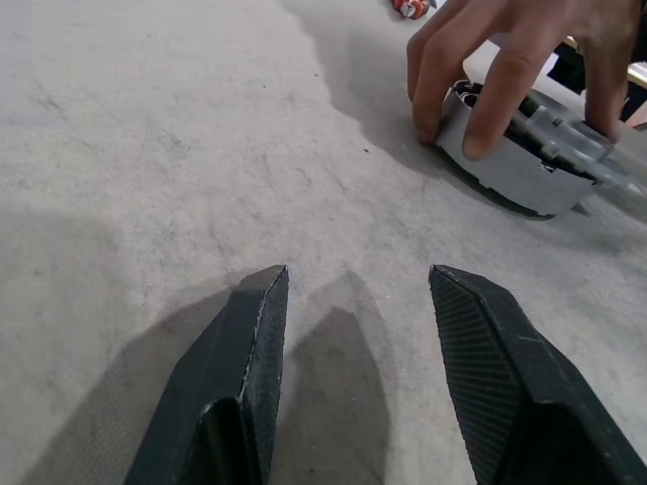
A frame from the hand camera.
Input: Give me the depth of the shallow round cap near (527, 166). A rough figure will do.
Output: It's 19 centimeters away.
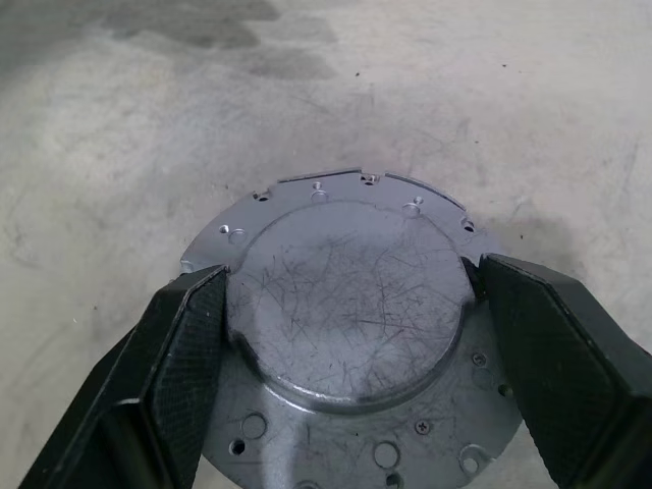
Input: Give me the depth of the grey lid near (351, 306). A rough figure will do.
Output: It's 9 centimeters away.
